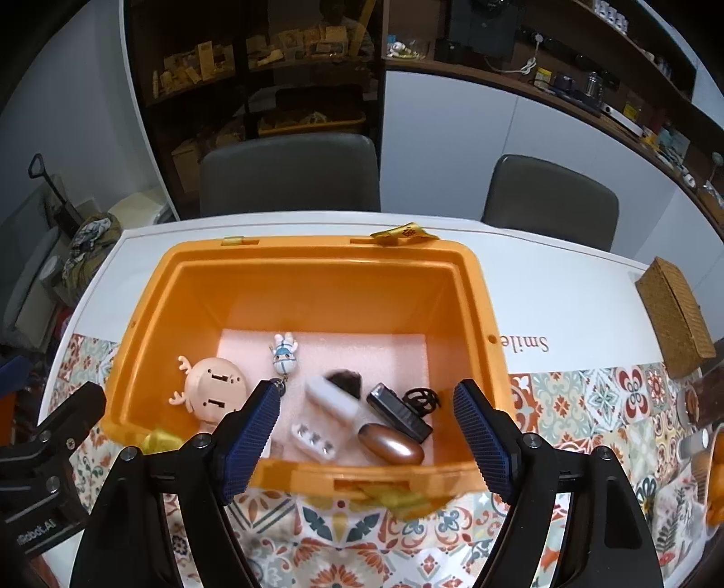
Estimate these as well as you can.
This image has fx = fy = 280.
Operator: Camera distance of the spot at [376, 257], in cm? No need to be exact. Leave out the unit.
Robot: 23
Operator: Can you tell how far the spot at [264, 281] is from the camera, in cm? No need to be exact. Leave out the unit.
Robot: 25
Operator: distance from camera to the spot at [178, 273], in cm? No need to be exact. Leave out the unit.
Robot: 23
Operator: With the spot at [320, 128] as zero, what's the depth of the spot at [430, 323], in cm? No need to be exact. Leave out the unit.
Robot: -47
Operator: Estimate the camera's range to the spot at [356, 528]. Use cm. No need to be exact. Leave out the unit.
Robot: 22
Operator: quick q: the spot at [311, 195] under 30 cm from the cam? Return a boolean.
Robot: false
